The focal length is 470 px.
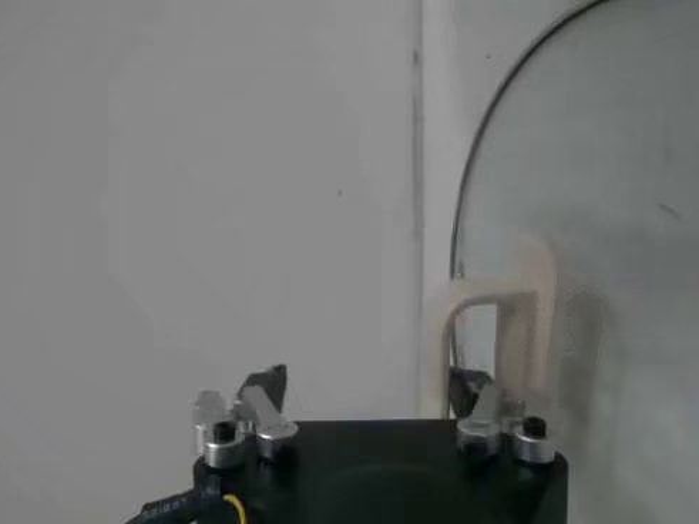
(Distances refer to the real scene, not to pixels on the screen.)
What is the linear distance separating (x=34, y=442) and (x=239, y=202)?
0.27 meters

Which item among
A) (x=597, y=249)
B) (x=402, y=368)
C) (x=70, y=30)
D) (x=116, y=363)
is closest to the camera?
(x=597, y=249)

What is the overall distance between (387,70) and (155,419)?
1.180ft

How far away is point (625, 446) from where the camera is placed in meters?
0.18

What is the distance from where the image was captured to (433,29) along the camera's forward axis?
1.139 ft

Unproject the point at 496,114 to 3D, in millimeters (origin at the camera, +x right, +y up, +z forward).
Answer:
(80, 80, 257)

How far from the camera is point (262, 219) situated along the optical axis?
1.277 feet

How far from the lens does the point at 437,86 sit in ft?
1.14

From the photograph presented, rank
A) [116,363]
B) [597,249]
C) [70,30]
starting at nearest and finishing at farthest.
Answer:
1. [597,249]
2. [70,30]
3. [116,363]

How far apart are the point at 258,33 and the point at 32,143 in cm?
18.9

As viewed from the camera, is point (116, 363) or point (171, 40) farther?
point (116, 363)

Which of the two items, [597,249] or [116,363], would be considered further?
[116,363]

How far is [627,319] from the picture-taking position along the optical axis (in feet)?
0.57

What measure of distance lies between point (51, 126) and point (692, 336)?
15.85 inches

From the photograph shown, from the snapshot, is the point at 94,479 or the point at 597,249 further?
the point at 94,479

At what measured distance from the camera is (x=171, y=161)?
365 mm

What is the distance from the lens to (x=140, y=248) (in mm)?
374

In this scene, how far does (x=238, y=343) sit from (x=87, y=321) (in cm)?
12.4

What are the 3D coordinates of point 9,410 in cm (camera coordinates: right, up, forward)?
(-28.6, -12.5, 38.2)

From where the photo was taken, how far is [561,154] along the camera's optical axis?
0.667ft

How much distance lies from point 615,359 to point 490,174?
0.417ft

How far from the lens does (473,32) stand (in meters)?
0.28

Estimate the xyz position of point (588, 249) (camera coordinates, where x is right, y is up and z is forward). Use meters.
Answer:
(0.097, 0.005, 0.191)
